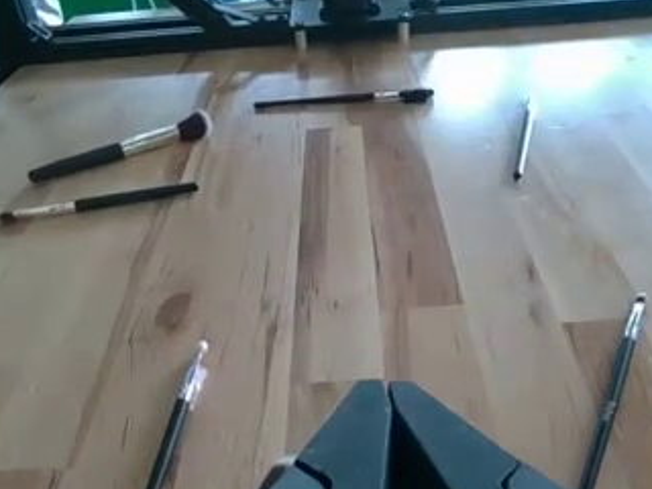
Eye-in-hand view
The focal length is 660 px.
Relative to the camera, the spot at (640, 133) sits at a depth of 0.485 m.
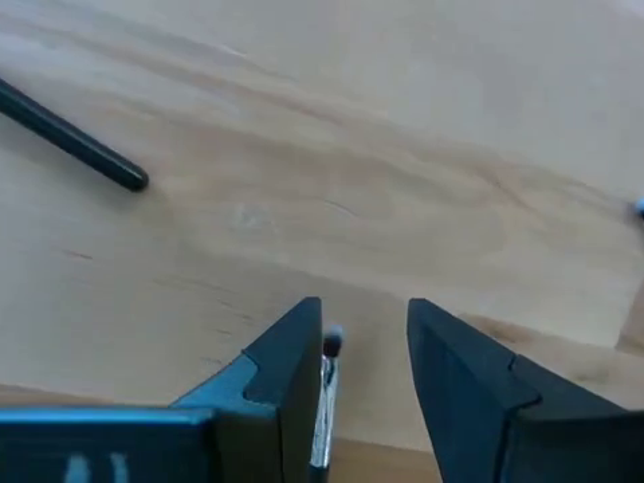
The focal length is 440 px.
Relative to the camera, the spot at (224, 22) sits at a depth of 0.093 m.
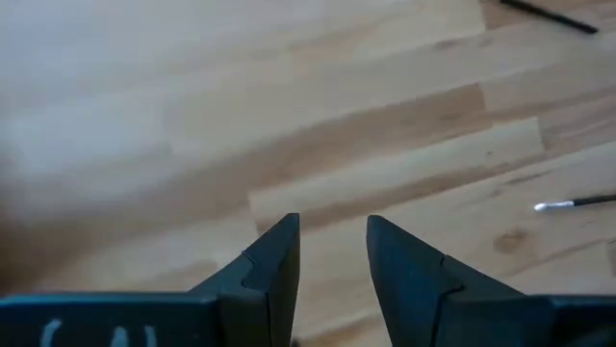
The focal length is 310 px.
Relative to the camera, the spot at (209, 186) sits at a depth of 0.261 m.
